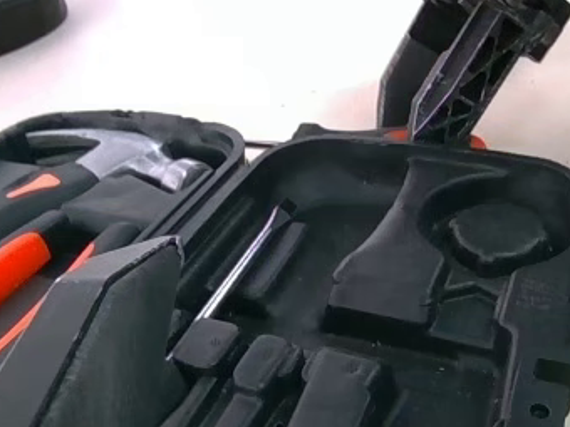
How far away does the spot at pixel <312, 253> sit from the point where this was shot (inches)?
9.8 inches.
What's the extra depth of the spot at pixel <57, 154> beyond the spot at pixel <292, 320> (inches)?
4.7 inches.
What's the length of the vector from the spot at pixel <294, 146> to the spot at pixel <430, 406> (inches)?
5.5 inches.
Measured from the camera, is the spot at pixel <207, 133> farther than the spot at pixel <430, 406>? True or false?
True.
